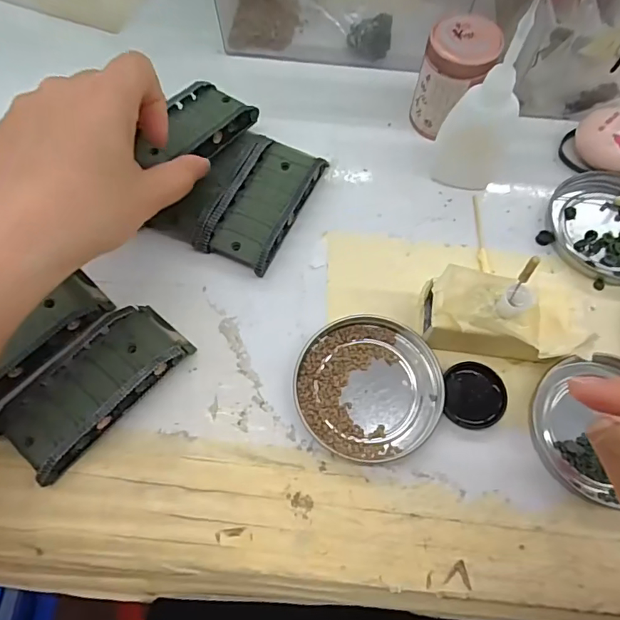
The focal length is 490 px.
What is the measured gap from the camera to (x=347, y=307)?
0.29 meters

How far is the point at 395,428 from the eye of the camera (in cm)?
26.5

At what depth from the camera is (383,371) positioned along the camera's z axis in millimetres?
278

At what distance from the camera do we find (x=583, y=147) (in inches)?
13.07

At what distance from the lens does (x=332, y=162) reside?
0.34 metres

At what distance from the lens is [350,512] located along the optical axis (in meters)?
0.25

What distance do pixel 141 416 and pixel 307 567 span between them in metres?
0.12

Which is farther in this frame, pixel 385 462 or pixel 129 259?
pixel 129 259

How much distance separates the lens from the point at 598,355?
0.28 metres

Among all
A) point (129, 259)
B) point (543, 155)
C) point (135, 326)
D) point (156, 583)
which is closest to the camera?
point (156, 583)

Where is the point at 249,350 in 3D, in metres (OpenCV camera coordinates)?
(-0.035, 0.023, 0.283)

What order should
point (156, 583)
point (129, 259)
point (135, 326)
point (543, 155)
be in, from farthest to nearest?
1. point (543, 155)
2. point (129, 259)
3. point (135, 326)
4. point (156, 583)

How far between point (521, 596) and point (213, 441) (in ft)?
0.55

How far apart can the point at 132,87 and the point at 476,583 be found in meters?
0.29

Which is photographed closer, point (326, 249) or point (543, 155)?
point (326, 249)

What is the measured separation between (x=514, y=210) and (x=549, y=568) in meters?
0.21

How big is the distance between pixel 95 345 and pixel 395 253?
0.18 m

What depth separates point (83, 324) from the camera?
276mm

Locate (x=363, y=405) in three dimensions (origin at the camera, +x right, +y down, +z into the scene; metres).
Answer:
(0.030, 0.052, 0.270)

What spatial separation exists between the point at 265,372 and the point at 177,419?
54 millimetres

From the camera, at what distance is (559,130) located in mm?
348

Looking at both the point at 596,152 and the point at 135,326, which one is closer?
the point at 135,326

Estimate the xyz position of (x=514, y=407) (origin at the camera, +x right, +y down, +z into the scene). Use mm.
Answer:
(113, 54, 272)
